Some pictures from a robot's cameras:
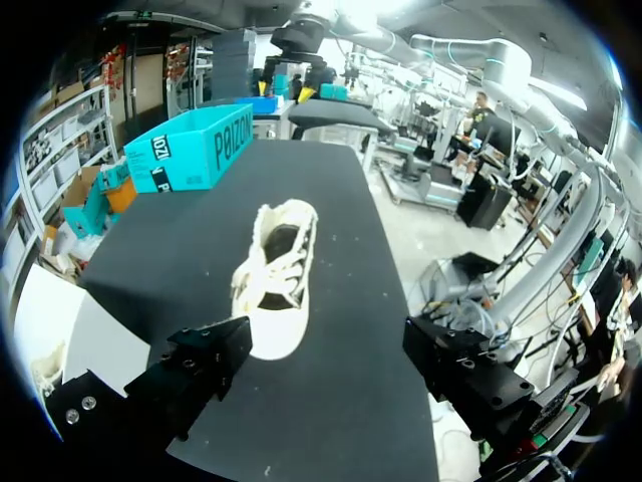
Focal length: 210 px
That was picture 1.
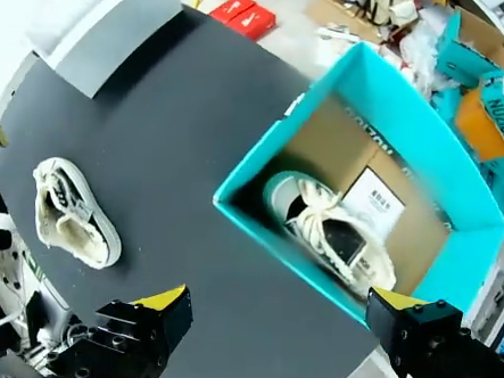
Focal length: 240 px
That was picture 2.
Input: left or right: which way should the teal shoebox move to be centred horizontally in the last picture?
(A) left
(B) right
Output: (A)
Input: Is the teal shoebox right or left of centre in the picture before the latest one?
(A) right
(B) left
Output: (B)
